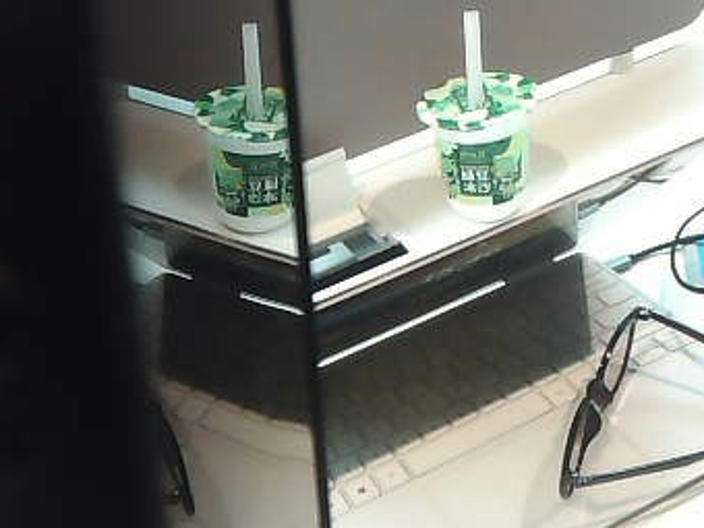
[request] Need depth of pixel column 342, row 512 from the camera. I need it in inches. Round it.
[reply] 21 inches
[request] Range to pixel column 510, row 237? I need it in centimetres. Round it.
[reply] 51 centimetres
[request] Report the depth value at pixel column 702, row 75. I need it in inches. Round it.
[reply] 35 inches
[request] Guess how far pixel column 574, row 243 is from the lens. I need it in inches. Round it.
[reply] 27 inches
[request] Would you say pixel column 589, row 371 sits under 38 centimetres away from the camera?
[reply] no
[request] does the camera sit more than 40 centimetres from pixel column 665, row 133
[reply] yes
